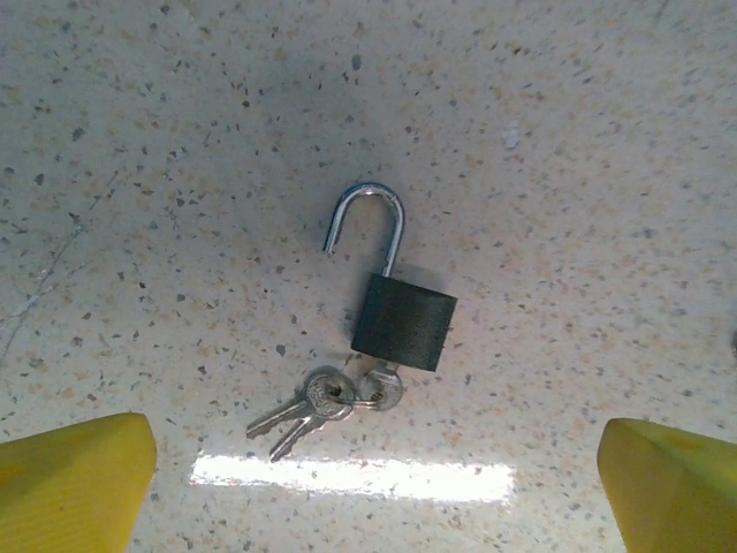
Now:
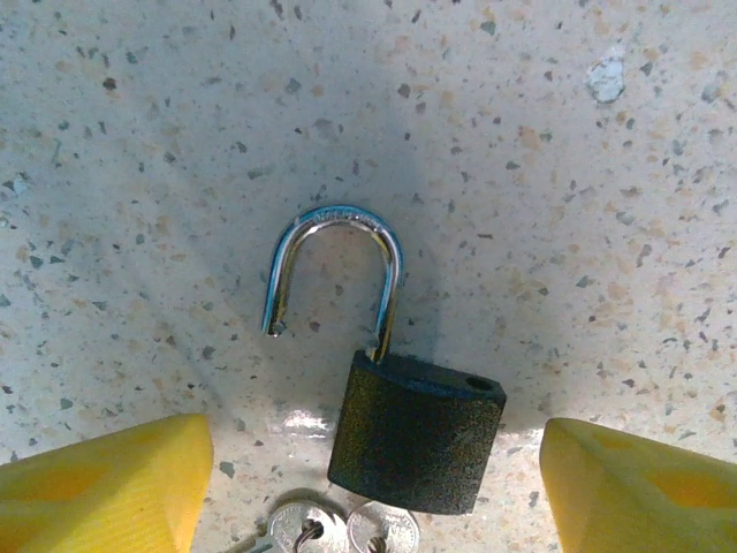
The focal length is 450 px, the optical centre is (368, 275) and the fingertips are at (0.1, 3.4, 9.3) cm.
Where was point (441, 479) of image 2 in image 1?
[421, 345]
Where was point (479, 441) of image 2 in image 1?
[442, 323]
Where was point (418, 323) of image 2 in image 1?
[407, 260]
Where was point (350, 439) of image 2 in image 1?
[368, 320]
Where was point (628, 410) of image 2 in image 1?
[521, 323]
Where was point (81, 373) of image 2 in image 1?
[194, 277]
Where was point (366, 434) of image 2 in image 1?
[379, 316]
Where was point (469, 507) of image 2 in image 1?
[434, 366]
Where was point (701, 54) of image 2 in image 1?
[554, 131]
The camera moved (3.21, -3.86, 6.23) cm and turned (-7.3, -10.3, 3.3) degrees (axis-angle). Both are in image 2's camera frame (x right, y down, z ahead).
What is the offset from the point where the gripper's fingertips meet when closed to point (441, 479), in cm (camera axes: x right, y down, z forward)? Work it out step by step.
Match in image 1: (421, 345)
Lens distortion: small
Corrected for the turn = (421, 345) rotated by (7.3, 10.3, -3.3) degrees = (507, 283)
Shift in y = 283 - 479 = -196 px
Pixels from centre = 283 - 275 = 8 px
Depth = (focal length * move down - pixels from centre * move ahead) / shift = (450 * (-3.86) - 8 * 6.23) / (-196) = (-1737 - 49.84) / (-196) = -1786.84 / (-196) = 9.1 cm
Right of the camera = (x - centre x) * depth / focal length = (441 - 368) * 9.1 / 450 = 1.5 cm
Down from the camera = (y - centre y) * depth / focal length = (479 - 275) * 9.1 / 450 = 4.1 cm
From the fingertips = (right, down, depth) - fingertips = (1.5, 4.1, 9.1) - (0.1, 3.4, 9.3) = (1.4, 0.7, -0.2) cm
Between the fingers? yes
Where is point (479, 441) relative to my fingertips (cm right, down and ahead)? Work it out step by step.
Match in image 1: (442, 323)
Lens distortion: small
Corrected for the turn = (442, 323) rotated by (7.3, 10.3, -3.3) degrees = (529, 259)
Shift in y = 259 - 441 = -182 px
Pixels from centre = 259 - 275 = -16 px
Depth = (focal length * move down - pixels from centre * move ahead) / shift = (450 * (-3.86) - (-16) * 6.23) / (-182) = (-1737 - (-99.68)) / (-182) = -1637.32 / (-182) = 9.0 cm
Right of the camera = (x - centre x) * depth / focal length = (479 - 368) * 9.0 / 450 = 2.2 cm
Down from the camera = (y - centre y) * depth / focal length = (441 - 275) * 9.0 / 450 = 3.3 cm
From the fingertips = (right, down, depth) - fingertips = (2.2, 3.3, 9.0) - (0.1, 3.4, 9.3) = (2.1, -0.1, -0.3) cm
Between the fingers? maybe
